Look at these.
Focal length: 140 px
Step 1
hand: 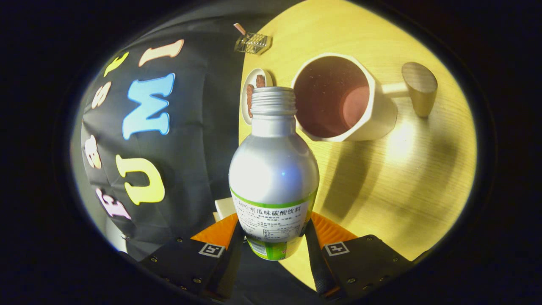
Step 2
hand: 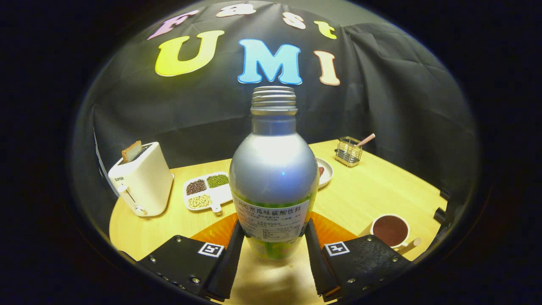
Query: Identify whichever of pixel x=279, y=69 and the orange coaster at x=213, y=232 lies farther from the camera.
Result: Pixel x=279, y=69
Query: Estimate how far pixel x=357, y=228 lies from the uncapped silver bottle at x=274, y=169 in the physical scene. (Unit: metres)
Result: 0.291 m
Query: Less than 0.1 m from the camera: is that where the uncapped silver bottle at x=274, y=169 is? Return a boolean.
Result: True
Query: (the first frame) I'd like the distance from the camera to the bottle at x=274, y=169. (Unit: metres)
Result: 0.074 m
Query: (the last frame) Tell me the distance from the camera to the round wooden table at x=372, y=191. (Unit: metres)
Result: 0.334 m
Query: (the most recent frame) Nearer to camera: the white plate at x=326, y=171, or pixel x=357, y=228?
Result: Pixel x=357, y=228
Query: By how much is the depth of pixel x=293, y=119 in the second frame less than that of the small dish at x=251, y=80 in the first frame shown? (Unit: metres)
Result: 0.360 m
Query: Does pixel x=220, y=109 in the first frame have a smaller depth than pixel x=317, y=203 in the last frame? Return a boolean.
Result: False
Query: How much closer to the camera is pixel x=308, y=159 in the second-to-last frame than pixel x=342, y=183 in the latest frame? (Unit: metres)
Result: 0.295 m
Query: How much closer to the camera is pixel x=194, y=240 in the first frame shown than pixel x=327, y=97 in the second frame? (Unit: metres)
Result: 0.678 m
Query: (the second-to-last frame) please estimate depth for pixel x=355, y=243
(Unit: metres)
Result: 0.064 m
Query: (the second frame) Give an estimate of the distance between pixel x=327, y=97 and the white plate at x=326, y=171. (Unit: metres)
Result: 0.602 m
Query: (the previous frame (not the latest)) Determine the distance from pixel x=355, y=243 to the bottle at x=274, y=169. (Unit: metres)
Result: 0.082 m
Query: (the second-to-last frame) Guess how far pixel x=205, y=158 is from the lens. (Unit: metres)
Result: 0.619 m
